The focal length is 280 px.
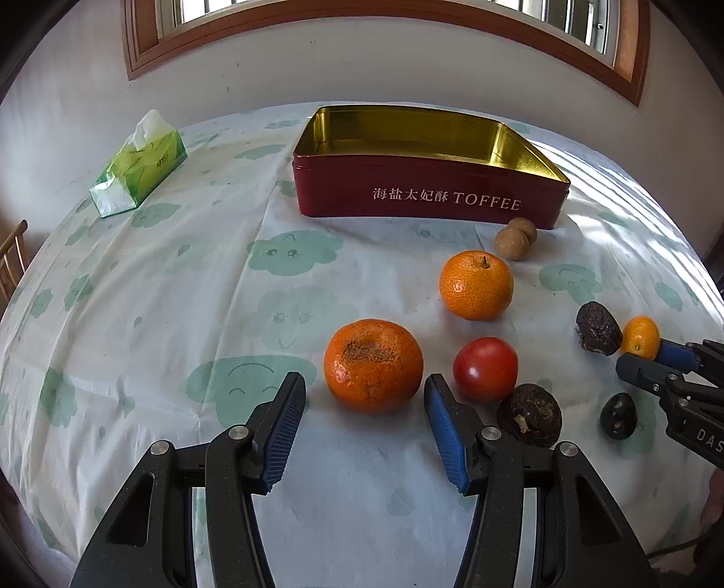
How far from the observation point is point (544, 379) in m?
0.128

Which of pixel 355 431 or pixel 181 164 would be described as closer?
pixel 355 431

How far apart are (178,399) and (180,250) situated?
0.424 feet

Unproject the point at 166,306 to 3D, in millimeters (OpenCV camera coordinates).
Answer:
(-134, 1, 155)

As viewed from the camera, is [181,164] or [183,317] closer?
[183,317]

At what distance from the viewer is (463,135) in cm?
29.9

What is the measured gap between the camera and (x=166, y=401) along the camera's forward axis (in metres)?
0.117

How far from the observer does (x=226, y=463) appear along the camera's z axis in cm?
6.1

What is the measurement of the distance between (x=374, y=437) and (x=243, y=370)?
74 mm

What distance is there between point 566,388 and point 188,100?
3.062 ft

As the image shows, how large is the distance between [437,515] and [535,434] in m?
0.054

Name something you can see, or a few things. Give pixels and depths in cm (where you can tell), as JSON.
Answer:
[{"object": "green tissue pack", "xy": [140, 167]}, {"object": "empty red TOFFEE tin", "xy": [430, 190], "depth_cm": 18.9}, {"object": "red tomato", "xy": [485, 369], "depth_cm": 10.9}, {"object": "scarred orange mandarin", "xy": [374, 365], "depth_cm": 10.3}]

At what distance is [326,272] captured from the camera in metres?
0.172

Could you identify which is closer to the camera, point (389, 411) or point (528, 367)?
point (389, 411)

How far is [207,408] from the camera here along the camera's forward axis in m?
0.118

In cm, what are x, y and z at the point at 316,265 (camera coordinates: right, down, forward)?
(-3.1, -2.6, 17.5)

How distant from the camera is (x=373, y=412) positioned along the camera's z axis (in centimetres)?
10.8

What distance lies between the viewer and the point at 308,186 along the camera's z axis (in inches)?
7.34
